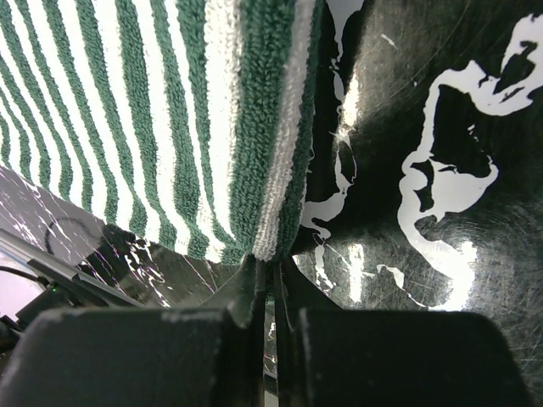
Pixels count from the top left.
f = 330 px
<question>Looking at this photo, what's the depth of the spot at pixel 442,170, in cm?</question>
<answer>I'd say 9.0 cm.</answer>
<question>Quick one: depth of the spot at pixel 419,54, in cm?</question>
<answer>Roughly 7.6 cm.</answer>
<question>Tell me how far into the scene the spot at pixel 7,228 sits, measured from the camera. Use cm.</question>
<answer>I'd say 46.9 cm.</answer>
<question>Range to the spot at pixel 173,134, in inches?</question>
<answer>About 4.9 in from the camera.</answer>
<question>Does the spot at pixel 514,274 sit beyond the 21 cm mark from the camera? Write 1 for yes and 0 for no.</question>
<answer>0</answer>
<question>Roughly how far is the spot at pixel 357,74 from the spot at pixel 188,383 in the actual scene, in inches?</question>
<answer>It comes to 3.2 in.</answer>
